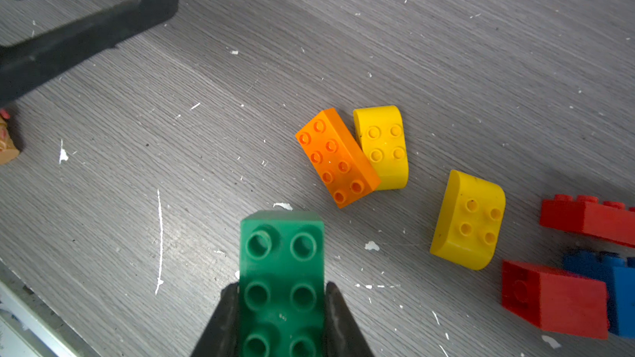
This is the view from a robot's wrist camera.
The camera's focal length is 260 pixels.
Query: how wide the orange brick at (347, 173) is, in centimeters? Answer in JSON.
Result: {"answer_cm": 3.5}
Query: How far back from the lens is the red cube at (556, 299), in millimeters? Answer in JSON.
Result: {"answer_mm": 158}
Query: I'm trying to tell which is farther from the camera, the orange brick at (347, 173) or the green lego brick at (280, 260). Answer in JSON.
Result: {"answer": "orange brick"}
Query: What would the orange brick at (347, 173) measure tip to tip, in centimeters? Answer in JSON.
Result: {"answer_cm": 6.1}
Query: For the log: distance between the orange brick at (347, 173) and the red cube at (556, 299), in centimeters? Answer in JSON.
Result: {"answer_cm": 14.4}
